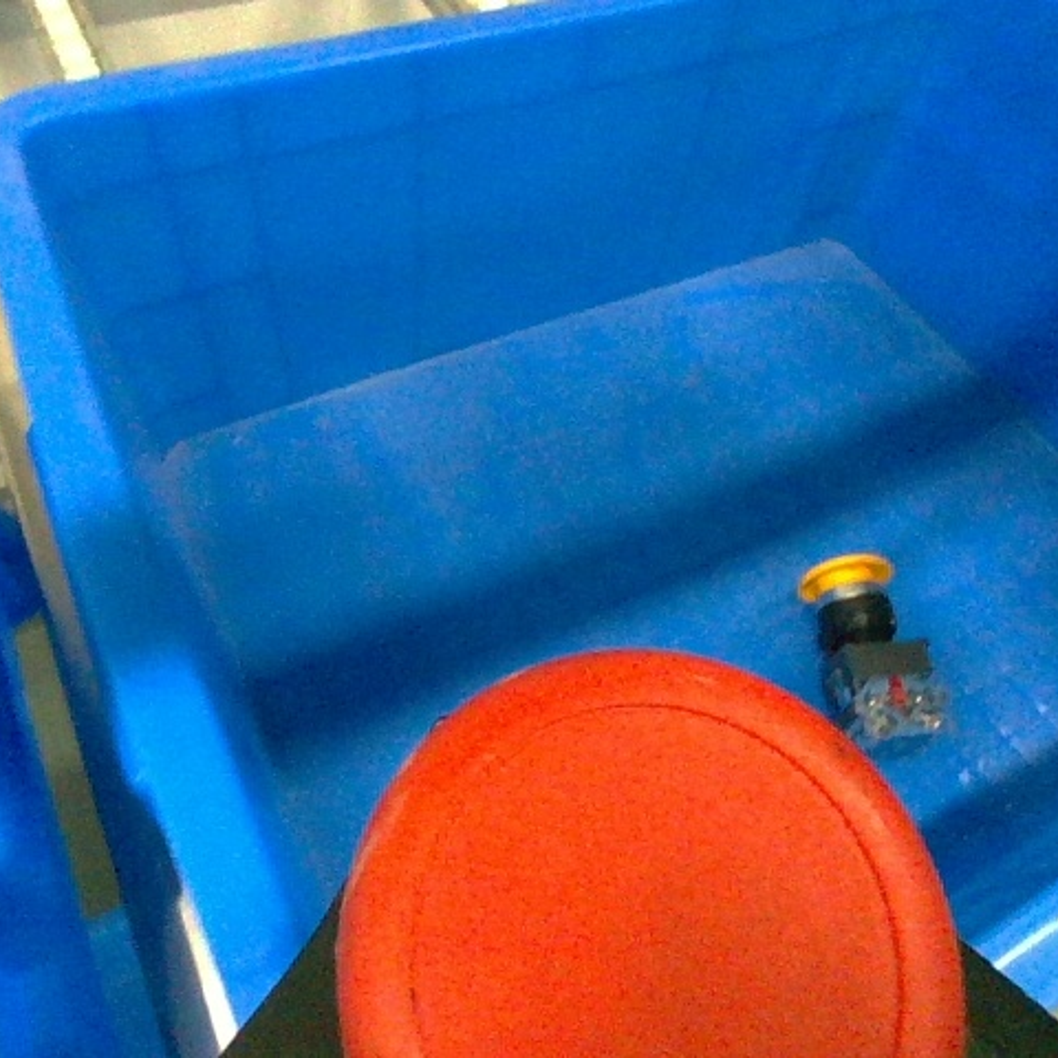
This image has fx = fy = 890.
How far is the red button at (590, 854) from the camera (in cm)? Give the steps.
True size ≈ 4.3 cm
Opposite edges: (358, 854), (929, 854)
Size in the image = 929 − 358 = 571 px
Depth = focal length × true size ÷ size in the image = 890 × 4.3 ÷ 571 = 6.7 cm
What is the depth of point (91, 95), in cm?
26.4
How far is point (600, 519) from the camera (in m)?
0.40
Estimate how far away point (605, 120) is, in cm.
36.0
